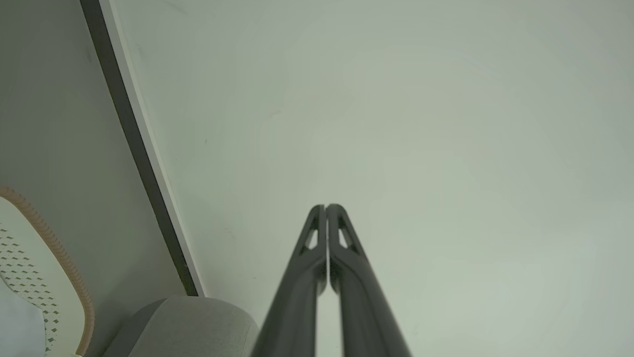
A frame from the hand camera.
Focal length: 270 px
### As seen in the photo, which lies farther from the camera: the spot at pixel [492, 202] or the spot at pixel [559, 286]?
the spot at pixel [559, 286]

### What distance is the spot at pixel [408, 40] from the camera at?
about 0.542 meters

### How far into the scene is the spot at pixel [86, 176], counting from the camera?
about 0.548 meters

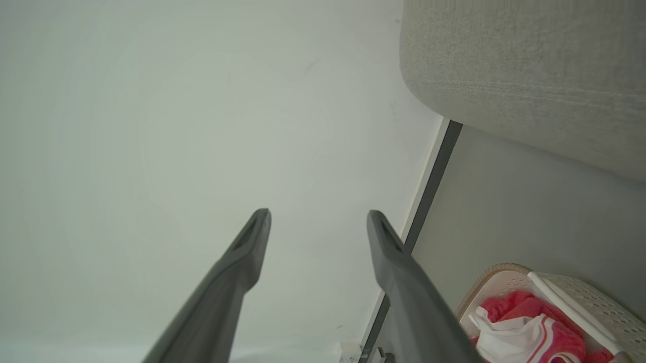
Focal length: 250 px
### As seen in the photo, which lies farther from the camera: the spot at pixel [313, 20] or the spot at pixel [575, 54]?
the spot at pixel [313, 20]

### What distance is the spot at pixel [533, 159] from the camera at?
about 0.469 meters

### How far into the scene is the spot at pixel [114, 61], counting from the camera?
about 0.494 meters

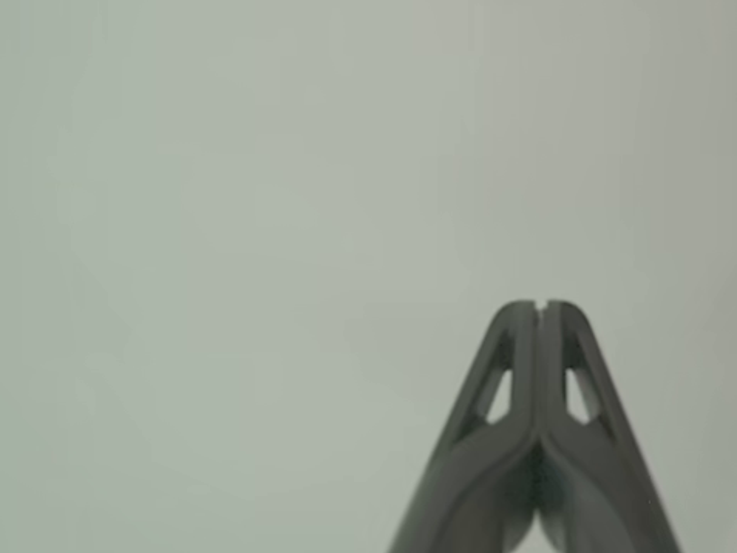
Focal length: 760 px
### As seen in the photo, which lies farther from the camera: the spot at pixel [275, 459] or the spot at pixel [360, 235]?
the spot at pixel [275, 459]

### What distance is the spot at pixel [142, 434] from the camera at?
about 0.833 meters

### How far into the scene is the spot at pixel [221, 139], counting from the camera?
about 0.666 meters

